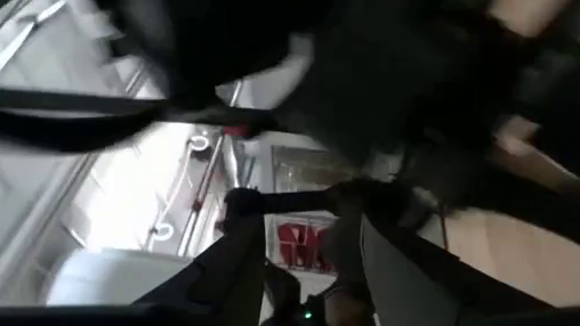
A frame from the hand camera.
**Question:** Is point 183,166 nearer the camera than point 50,170 is? Return a boolean.
**Answer:** False

**Question:** If I drew a straight line from point 246,204 to point 547,226, how long would it be, in feet? Round it.
**Answer:** 2 feet.

**Question:** Estimate how far point 63,32 lies from point 183,166 in the physical scene. Answer in feet. Round it.
**Answer:** 6 feet.

**Question:** checking depth order, point 547,226 or point 63,32 nearer the camera?
**Answer:** Point 547,226.

**Question:** From where this photo was taken, how far away is point 246,204, in feet? Round it.
**Answer:** 3 feet.

